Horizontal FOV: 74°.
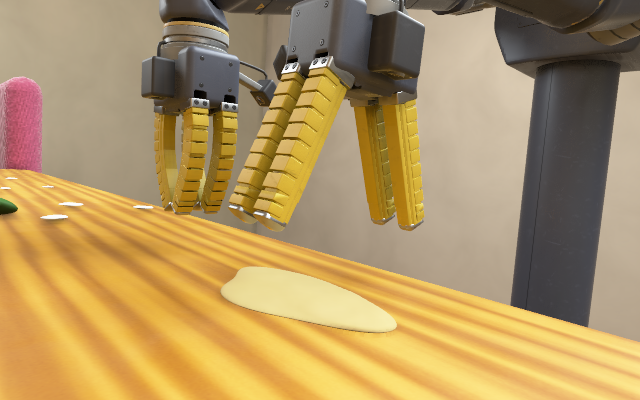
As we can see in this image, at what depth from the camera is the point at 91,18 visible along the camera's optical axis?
2480mm

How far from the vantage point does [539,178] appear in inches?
33.99

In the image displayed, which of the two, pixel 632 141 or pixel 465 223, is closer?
pixel 632 141

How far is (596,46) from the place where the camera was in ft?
2.499

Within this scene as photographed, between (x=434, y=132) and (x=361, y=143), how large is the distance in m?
2.048

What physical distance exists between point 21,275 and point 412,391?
29.5 centimetres

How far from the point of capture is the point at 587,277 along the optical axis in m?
0.845

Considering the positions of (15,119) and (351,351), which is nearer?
(351,351)

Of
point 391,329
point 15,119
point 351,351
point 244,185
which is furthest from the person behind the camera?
point 15,119

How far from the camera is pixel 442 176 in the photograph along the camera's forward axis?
226.1 cm

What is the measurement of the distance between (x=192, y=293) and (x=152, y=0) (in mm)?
2910

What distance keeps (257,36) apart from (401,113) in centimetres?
322.8

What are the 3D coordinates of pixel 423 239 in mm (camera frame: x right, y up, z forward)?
(568, -217, 2349)

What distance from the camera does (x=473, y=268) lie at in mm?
2145

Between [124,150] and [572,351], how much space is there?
2.829m

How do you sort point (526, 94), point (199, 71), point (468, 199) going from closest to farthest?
point (199, 71), point (526, 94), point (468, 199)

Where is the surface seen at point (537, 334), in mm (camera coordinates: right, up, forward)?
(137, -85, 270)

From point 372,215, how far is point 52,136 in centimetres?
258.8

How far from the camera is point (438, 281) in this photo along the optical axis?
2.287 meters

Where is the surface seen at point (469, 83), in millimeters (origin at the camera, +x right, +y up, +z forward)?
(750, 584, 2147)

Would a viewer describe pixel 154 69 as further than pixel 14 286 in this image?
Yes

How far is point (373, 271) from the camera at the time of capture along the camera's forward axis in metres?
0.402

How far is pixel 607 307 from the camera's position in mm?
1737
